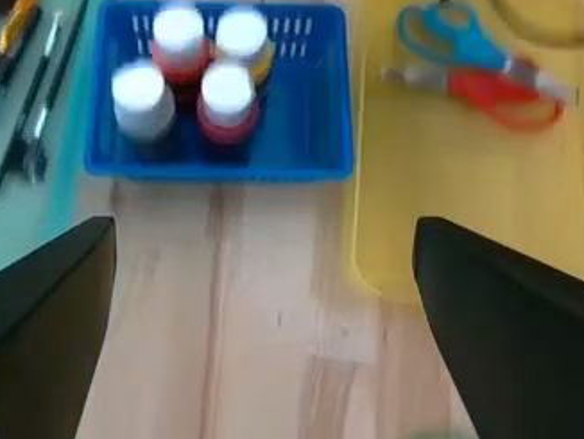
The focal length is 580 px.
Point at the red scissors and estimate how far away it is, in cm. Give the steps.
Pixel: (525, 111)
Edge pixels: (420, 66), (553, 122)
Size in pixels = √((553 − 420)² + (122 − 66)²) = 144 px
True size ≈ 9.8 cm
Depth = focal length × true size ÷ size in pixels = 580 × 9.8 ÷ 144 = 39.5 cm
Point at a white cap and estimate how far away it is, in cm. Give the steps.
Pixel: (228, 81)
Edge pixels: (227, 61), (227, 126)
Size in pixels = 126 − 61 = 65 px
True size ≈ 3.3 cm
Depth = focal length × true size ÷ size in pixels = 580 × 3.3 ÷ 65 = 29.4 cm
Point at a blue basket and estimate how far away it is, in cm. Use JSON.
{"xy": [303, 135], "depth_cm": 39.3}
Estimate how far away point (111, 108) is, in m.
0.364
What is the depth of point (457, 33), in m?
0.405
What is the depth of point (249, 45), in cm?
30.4
